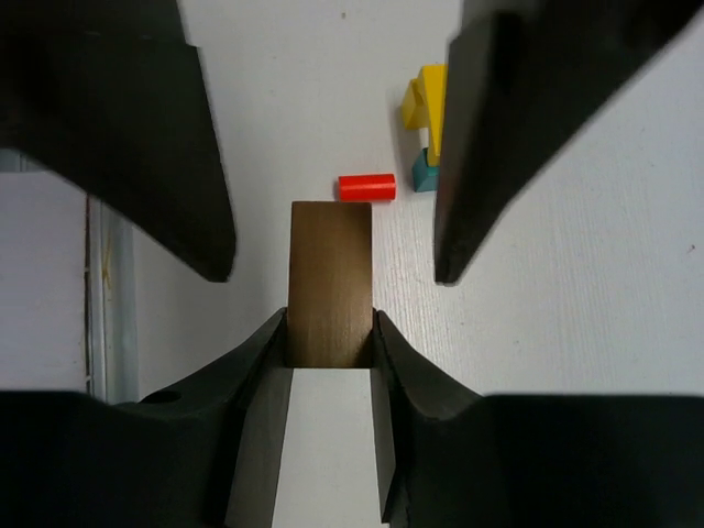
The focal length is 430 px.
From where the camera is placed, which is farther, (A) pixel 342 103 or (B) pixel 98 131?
(A) pixel 342 103

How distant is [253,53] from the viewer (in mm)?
407

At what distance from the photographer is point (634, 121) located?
42.5cm

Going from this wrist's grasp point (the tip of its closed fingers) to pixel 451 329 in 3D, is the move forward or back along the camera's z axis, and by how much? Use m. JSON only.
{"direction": "forward", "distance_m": 0.245}

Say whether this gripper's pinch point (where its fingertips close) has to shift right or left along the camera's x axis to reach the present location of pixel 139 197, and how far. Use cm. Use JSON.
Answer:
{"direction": "left", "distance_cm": 3.1}

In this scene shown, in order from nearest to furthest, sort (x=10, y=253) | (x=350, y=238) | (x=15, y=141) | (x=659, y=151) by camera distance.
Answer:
(x=15, y=141) < (x=350, y=238) < (x=10, y=253) < (x=659, y=151)

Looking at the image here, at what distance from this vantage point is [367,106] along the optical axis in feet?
1.343

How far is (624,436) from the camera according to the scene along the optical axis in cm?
3.2

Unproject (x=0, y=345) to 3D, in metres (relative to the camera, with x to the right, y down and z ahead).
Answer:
(-0.301, 0.065, 0.364)

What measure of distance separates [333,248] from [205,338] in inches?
11.32

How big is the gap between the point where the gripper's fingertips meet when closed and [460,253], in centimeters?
6.4

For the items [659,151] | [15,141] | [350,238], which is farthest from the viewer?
[659,151]

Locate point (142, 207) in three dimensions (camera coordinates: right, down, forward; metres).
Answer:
(-0.038, -0.012, 0.078)

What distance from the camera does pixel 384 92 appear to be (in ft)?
1.351

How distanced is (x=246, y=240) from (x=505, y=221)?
0.794 feet

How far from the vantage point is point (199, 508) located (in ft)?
0.205

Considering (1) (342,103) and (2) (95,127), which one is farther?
(1) (342,103)

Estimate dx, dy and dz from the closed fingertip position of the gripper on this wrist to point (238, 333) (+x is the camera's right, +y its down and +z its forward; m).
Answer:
(-0.095, 0.040, 0.233)

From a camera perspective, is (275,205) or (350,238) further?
(275,205)

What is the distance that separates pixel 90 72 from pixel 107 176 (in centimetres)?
1.6

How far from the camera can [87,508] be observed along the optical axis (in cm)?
3.8

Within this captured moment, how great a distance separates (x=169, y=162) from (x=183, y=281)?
322 mm

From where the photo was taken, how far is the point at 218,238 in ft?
0.354

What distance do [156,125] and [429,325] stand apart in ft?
1.118

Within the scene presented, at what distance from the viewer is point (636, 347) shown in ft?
1.327

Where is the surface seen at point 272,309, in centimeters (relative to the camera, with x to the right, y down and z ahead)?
(-7.2, 3.5, 38.6)
